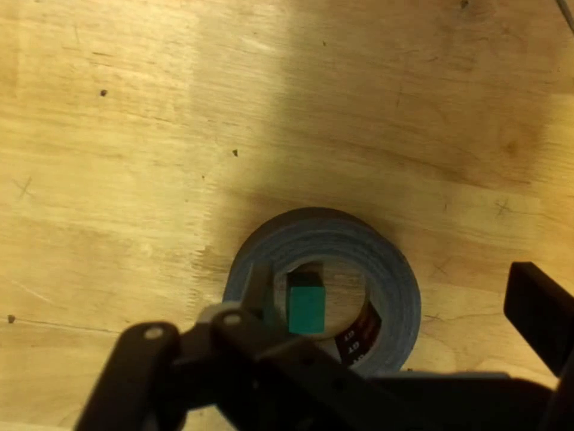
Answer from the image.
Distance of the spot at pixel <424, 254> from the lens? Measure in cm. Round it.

32

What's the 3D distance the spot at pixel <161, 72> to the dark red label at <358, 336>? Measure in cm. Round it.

22

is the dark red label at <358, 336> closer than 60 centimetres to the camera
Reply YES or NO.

YES

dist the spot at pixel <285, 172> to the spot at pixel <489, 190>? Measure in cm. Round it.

15

